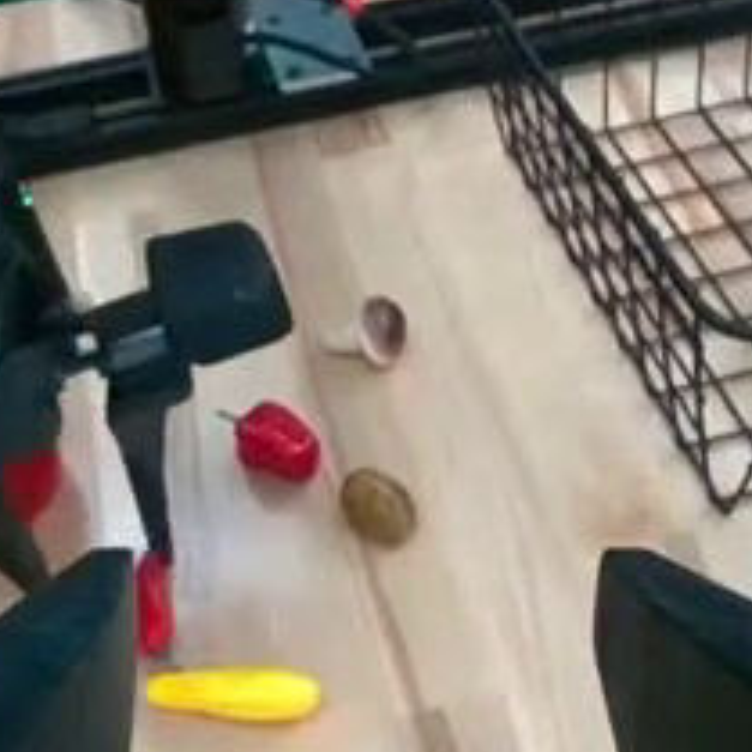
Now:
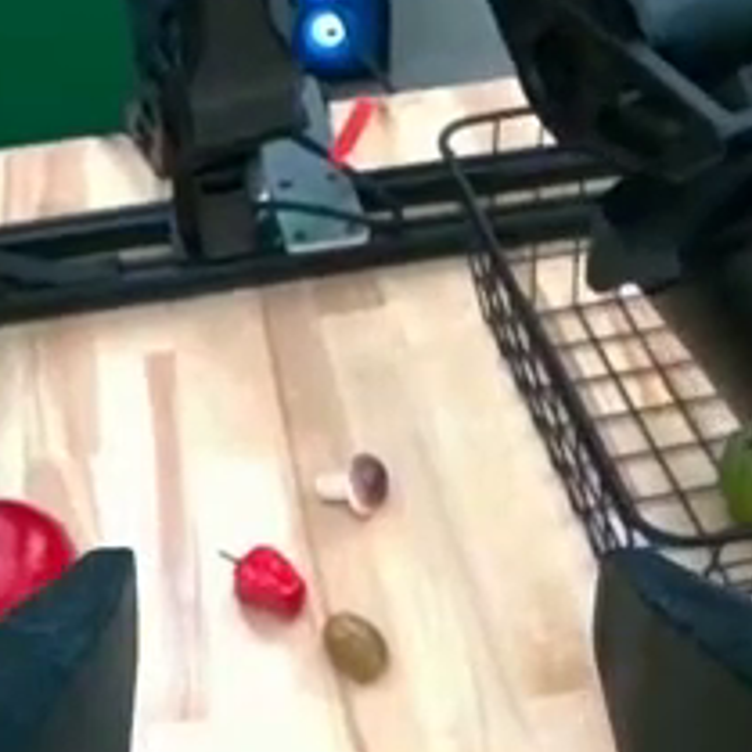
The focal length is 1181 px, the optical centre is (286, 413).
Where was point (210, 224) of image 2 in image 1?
[191, 62]
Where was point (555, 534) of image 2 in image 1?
[601, 375]
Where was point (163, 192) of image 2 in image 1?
[139, 41]
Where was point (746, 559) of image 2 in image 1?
out of view
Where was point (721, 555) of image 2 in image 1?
out of view
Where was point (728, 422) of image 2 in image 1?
out of view
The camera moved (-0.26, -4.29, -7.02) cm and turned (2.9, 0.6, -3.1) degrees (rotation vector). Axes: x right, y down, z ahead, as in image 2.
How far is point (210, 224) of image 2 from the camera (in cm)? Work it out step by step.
Match in image 1: (191, 62)
Lens distortion: small
Corrected for the turn = (191, 62) rotated by (-2.9, -0.6, 3.1) degrees = (197, 121)
Shift in y = 121 - 224 = -103 px
Pixels from centre = 121 - 413 = -292 px
Depth = (focal length * move down - pixels from centre * move ahead) / shift = (1181 * (-4.29) - (-292) * (-7.02)) / (-103) = (-5066.49 - 2049.84) / (-103) = -7116.33 / (-103) = 69.1 cm
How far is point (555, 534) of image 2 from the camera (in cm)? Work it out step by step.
Match in image 1: (601, 375)
Lens distortion: small
Corrected for the turn = (601, 375) rotated by (-2.9, -0.6, 3.1) degrees = (588, 451)
Shift in y = 451 - 534 = -83 px
Pixels from centre = 451 - 413 = 38 px
Depth = (focal length * move down - pixels from centre * move ahead) / shift = (1181 * (-4.29) - 38 * (-7.02)) / (-83) = (-5066.49 - (-266.76)) / (-83) = -4799.73 / (-83) = 57.8 cm
